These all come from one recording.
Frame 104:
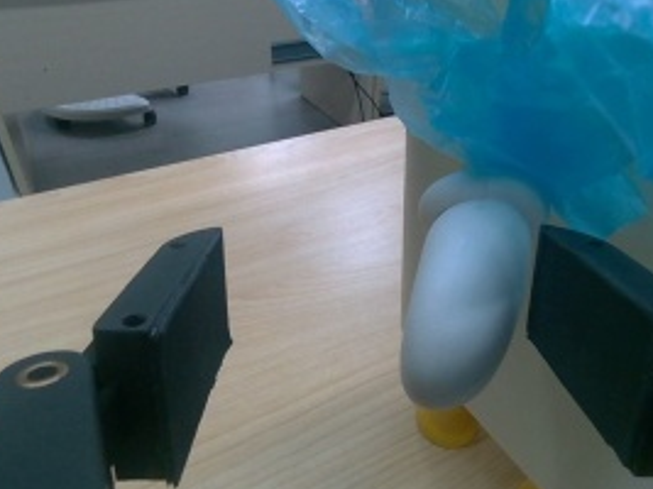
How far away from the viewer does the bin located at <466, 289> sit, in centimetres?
10.6 centimetres
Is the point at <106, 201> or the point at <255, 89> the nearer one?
the point at <106, 201>
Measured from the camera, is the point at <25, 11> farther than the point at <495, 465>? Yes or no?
yes
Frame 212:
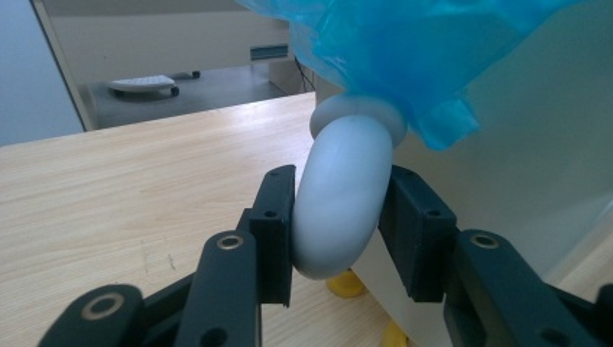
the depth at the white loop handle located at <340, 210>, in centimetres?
7.8 centimetres
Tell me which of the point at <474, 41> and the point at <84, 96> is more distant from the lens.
the point at <84, 96>
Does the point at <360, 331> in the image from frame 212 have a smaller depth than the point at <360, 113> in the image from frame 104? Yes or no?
yes
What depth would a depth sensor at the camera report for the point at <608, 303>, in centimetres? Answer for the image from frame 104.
8.0 centimetres
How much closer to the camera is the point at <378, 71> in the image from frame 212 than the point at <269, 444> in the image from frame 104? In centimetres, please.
21.3 centimetres
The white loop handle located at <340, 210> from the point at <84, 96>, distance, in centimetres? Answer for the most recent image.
172.1 centimetres
